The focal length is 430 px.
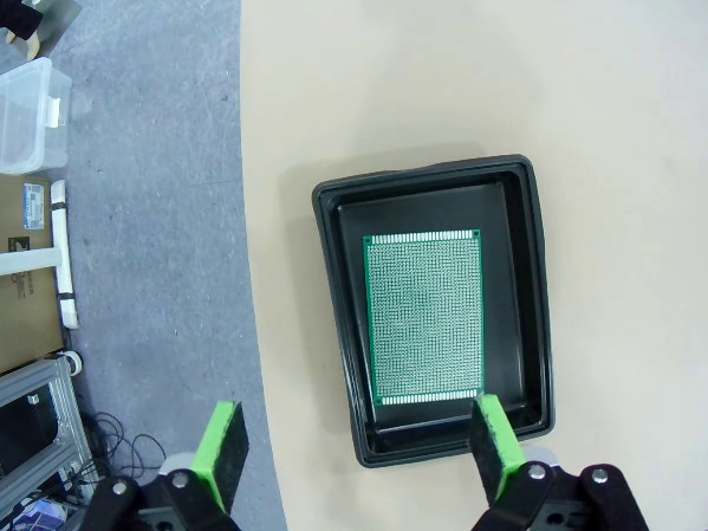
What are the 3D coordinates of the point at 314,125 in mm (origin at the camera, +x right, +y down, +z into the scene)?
(-27, -95, 278)

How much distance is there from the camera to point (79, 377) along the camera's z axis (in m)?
1.248

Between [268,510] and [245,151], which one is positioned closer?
[245,151]

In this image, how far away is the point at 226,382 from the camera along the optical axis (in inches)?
47.87

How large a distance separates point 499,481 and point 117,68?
1.490m

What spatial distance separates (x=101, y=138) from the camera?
1161 millimetres

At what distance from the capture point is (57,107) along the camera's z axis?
3.561 ft

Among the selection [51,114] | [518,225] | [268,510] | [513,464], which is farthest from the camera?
[268,510]

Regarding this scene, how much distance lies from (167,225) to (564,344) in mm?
1154

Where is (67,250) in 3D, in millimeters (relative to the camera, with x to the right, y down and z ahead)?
(-952, -57, 1195)

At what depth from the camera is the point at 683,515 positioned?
29.8 centimetres

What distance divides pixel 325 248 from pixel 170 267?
1073mm

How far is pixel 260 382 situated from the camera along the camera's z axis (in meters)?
1.210

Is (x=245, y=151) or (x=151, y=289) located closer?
(x=245, y=151)

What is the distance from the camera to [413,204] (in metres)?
0.279

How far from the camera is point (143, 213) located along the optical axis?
117.8 centimetres

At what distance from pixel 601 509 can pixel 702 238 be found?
31.9 cm

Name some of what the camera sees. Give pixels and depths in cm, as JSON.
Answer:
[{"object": "board", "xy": [426, 317], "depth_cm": 28.5}]
